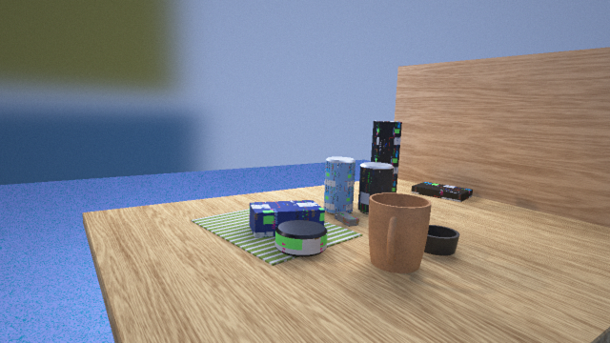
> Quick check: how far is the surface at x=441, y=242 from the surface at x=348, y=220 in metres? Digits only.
0.194
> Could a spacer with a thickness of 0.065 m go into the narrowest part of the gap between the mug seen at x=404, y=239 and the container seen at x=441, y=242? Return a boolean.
false
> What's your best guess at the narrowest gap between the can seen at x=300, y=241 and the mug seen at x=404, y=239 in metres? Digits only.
0.067
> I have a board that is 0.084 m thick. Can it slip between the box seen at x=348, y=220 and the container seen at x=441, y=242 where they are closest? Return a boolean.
true
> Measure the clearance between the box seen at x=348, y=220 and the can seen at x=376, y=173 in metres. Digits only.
0.057
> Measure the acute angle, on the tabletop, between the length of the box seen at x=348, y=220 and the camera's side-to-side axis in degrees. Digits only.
63
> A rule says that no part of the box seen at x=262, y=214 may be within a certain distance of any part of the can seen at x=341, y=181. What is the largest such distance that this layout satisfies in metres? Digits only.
0.073
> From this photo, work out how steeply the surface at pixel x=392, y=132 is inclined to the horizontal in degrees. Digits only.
90
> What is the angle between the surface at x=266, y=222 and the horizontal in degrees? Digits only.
90
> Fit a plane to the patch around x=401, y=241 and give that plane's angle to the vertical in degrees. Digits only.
4
